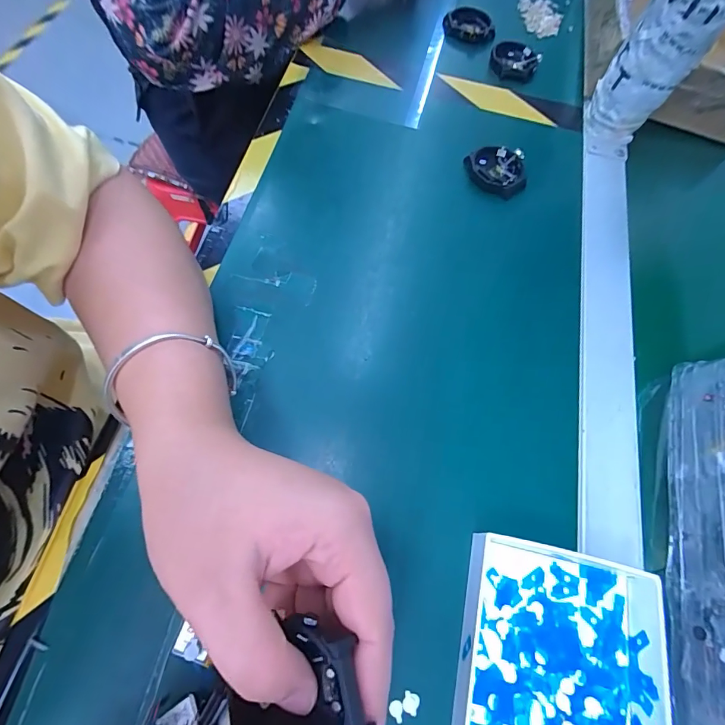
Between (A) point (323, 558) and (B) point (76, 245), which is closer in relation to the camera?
(A) point (323, 558)

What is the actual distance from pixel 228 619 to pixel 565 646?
20.1cm

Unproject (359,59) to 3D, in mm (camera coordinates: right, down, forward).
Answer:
(-3, -315, 418)

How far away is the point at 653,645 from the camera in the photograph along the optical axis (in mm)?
215

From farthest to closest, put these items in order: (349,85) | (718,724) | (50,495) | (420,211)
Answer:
1. (349,85)
2. (420,211)
3. (50,495)
4. (718,724)

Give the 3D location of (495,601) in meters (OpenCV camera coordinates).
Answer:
(0.077, 0.138, 0.233)

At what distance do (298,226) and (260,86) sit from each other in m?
0.227

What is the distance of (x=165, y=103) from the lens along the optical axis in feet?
1.863

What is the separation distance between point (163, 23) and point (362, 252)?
26.6 cm

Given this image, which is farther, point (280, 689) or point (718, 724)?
point (718, 724)

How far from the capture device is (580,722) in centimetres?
21.1

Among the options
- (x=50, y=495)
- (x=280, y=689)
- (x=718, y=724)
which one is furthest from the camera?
(x=50, y=495)

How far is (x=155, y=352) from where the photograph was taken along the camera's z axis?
19.2cm

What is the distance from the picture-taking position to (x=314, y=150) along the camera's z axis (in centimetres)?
36.3

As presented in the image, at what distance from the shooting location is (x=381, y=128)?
0.383 meters

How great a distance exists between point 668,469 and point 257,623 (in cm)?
28.4

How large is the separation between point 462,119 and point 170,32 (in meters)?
0.275

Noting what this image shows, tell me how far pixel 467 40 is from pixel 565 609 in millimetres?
557

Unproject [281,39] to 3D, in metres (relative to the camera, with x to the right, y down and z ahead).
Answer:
(-0.081, -0.326, 0.405)

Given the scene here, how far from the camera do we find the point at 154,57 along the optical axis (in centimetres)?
36.3

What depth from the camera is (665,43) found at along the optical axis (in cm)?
31.7

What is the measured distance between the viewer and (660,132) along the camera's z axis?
1.394ft

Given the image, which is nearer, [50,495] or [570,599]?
[570,599]
